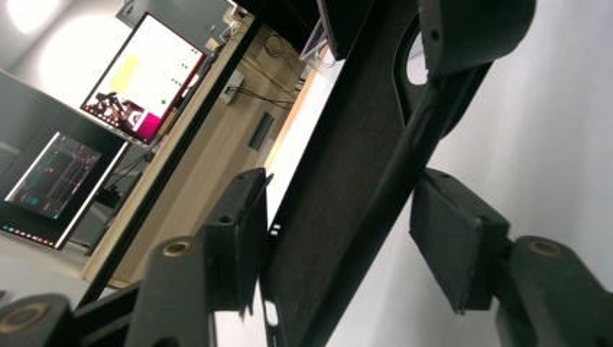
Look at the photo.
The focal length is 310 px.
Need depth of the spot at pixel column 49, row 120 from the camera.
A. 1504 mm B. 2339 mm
A.

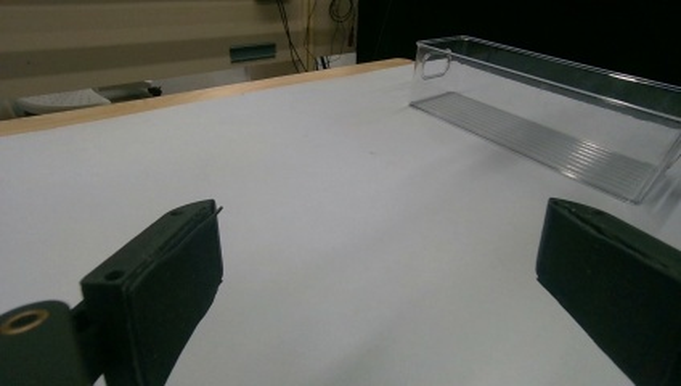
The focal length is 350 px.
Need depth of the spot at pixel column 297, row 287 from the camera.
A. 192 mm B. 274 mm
A.

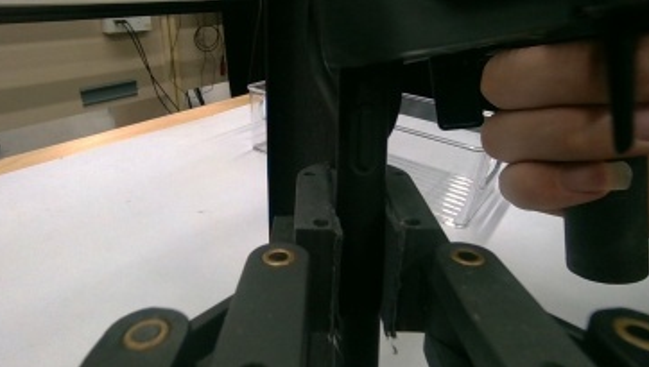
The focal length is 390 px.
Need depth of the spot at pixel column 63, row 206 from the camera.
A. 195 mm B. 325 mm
B.

